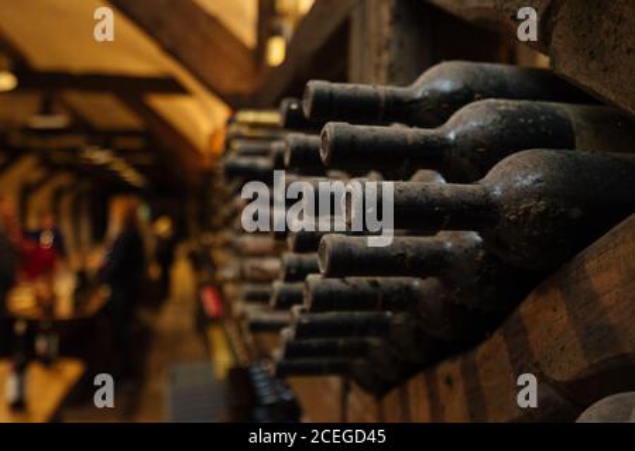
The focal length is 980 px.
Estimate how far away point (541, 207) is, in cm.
62.2
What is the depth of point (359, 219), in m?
0.624
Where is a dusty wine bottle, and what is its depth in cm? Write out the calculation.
Position in the image: (432, 95)
Endpoints: (305, 106), (584, 95)
Span in the image = sqrt((584 - 305)^2 + (106 - 95)^2) = 279 px
Actual span: about 19.0 cm
Distance from the camera = focal length * actual span / span in the image = 980 * 19.0 / 279 = 66.7 cm
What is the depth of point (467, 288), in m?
0.648
